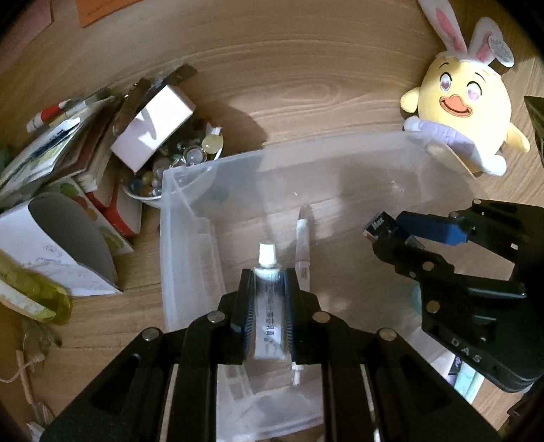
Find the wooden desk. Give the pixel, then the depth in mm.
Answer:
[305, 81], 220 mm

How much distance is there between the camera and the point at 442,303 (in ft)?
0.244

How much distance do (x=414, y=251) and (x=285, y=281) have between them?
0.080 metres

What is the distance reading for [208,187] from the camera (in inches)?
6.21

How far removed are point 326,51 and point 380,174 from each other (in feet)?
0.516

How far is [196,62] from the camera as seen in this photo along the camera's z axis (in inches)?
6.57

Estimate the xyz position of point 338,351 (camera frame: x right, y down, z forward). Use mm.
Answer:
(22, 42, 59)

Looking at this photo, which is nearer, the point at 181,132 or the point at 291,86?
the point at 181,132

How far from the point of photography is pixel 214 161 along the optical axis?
0.144 meters

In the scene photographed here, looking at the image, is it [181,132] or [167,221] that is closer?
[167,221]

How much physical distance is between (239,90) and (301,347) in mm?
242

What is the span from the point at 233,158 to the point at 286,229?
0.084m

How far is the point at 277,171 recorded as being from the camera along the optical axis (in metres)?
0.163

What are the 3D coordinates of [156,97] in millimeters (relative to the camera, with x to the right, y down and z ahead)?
(-88, -95, 130)

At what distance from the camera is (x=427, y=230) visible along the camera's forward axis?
0.128 metres

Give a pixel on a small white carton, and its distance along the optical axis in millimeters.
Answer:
[152, 129], 143 millimeters

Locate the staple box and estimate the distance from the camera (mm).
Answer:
[378, 228], 150 mm

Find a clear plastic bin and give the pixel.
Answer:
[185, 219]

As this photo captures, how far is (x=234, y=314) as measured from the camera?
0.082 metres

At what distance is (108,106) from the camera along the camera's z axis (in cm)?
13.3

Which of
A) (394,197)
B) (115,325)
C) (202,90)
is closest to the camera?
(115,325)

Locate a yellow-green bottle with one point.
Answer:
(30,293)

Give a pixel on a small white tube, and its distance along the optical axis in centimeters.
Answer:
(268, 310), 10.9 centimeters
